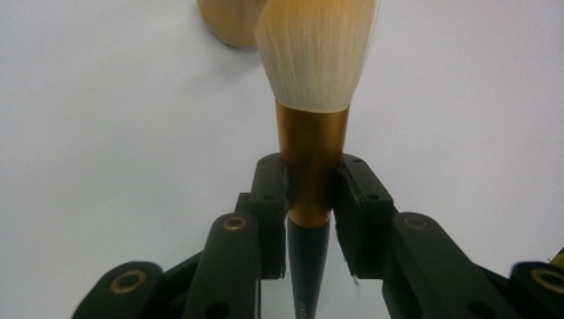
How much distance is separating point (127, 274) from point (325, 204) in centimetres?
5.7

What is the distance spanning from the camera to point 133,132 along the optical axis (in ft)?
0.672

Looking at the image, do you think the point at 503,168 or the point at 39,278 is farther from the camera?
the point at 503,168

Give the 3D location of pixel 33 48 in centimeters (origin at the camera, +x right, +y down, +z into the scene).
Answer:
(-17.5, -7.9, 20.2)

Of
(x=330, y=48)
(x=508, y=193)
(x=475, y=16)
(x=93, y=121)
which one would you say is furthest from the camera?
(x=475, y=16)

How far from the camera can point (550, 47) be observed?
314 millimetres

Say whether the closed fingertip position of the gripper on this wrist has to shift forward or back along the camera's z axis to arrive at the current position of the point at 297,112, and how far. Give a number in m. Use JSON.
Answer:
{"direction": "back", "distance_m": 0.039}

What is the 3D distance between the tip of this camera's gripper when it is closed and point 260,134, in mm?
117

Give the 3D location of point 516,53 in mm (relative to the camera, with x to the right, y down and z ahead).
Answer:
(247, -112, 301)

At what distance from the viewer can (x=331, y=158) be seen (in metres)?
0.084

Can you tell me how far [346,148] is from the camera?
237mm

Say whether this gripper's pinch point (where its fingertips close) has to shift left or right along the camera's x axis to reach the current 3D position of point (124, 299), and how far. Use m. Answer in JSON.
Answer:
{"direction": "left", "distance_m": 0.038}

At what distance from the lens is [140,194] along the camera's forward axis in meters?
0.197

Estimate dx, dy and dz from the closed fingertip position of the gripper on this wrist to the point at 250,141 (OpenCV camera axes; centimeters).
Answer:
(-3.4, -2.1, 10.8)

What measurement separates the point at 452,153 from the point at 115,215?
27.6 centimetres

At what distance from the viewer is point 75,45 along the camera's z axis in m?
0.209

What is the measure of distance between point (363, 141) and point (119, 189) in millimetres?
188

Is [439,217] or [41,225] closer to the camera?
[41,225]

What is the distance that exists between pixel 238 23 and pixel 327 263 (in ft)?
0.614

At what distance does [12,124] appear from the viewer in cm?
19.0

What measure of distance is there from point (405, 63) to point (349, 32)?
23.2 centimetres

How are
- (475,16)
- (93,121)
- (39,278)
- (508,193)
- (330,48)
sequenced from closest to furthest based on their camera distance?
1. (330,48)
2. (39,278)
3. (93,121)
4. (508,193)
5. (475,16)

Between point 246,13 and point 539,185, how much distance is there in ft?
0.997

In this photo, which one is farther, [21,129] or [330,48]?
[21,129]

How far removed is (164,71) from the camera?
8.62 inches

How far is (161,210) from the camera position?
0.198 metres

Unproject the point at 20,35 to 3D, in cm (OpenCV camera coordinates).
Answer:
(-18.4, -8.8, 20.3)
